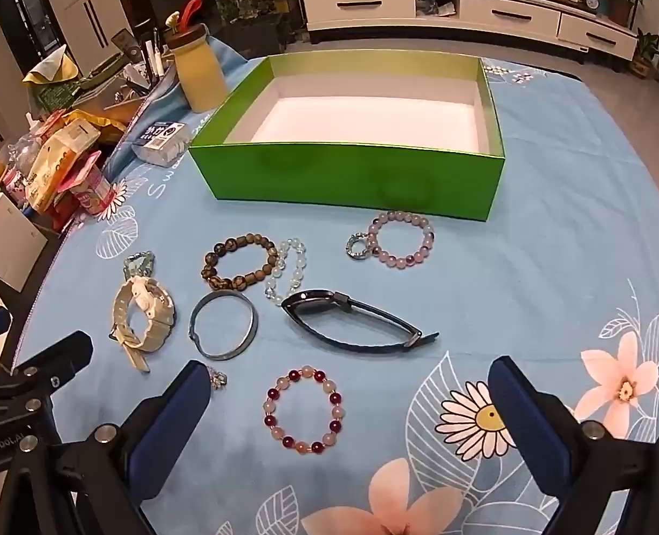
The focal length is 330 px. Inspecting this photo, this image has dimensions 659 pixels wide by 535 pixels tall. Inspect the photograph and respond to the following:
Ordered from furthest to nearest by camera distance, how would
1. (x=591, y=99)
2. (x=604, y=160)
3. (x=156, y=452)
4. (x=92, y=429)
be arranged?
(x=591, y=99) → (x=604, y=160) → (x=92, y=429) → (x=156, y=452)

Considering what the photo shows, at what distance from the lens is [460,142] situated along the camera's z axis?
32.6 centimetres

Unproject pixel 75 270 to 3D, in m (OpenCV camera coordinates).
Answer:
(-0.318, 0.004, 0.325)

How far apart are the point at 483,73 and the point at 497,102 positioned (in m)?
0.114

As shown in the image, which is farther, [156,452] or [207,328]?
[207,328]

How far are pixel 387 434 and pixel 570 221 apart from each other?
25.3cm

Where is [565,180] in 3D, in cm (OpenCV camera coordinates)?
(25.2, -9.4, 28.1)

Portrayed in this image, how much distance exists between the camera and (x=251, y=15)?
1.520 meters

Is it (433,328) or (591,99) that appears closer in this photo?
(433,328)

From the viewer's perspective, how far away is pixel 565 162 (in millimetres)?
295

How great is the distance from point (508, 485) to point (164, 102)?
60.2cm

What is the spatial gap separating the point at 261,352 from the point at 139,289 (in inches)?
4.48

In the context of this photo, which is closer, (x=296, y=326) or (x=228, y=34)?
(x=296, y=326)

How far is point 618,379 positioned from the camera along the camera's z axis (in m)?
0.172

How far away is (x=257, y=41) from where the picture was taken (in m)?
1.458

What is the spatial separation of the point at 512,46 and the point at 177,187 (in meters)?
1.971

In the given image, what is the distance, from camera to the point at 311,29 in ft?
4.983

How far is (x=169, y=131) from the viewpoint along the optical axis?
0.387m

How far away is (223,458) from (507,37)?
2125 mm

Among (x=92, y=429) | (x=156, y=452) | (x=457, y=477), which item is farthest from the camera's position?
(x=92, y=429)

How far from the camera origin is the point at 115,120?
0.456 meters

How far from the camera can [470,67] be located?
1.043 feet

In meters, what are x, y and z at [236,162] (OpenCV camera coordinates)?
(-0.084, -0.094, 0.280)
